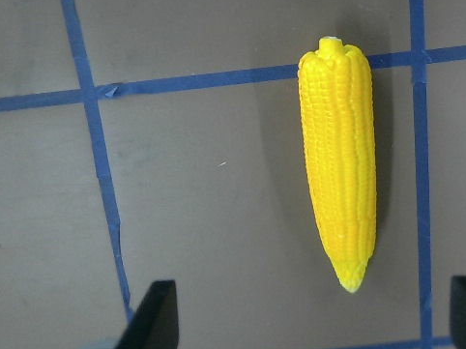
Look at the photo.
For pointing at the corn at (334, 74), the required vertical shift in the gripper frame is up.
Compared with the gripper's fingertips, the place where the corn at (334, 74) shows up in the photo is higher.
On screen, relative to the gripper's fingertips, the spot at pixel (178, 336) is lower.
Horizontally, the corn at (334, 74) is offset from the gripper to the right.
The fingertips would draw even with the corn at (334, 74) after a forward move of 12.3 cm.
